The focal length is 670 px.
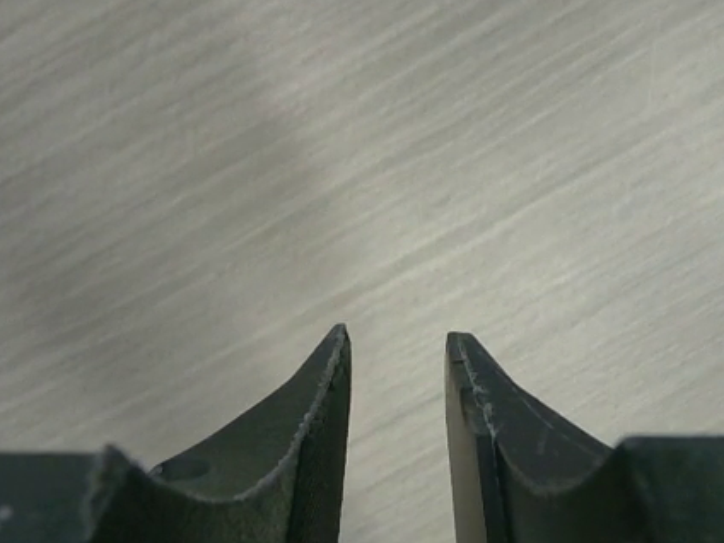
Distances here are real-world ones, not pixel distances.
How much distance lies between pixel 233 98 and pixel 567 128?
6.30 inches

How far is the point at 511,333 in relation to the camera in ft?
1.090

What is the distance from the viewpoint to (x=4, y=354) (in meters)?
0.340

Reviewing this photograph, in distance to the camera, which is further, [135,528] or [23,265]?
[23,265]

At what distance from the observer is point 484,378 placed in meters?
0.110

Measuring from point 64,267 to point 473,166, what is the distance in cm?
20.2

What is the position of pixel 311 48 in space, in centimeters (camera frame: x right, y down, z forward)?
(-2.3, -10.4, 31.3)

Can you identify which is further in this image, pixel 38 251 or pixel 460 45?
pixel 38 251

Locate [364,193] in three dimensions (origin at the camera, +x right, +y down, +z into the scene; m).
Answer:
(0.002, -0.037, 0.323)

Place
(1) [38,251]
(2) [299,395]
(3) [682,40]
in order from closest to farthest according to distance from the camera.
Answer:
(2) [299,395] < (3) [682,40] < (1) [38,251]

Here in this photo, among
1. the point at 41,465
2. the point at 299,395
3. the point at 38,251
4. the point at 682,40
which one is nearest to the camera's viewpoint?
the point at 41,465

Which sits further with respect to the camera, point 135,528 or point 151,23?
point 151,23

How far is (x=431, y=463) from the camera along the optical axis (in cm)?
34.4

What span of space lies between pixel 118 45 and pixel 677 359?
0.312 metres

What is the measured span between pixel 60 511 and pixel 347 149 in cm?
29.5

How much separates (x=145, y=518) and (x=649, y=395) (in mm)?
342

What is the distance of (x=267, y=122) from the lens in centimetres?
31.9

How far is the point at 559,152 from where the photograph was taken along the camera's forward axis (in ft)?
1.043

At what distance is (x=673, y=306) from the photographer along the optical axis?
1.076 feet

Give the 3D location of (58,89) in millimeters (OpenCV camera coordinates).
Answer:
(-140, -84, 319)

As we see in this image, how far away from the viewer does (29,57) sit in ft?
1.040

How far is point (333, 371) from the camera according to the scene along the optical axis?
118mm
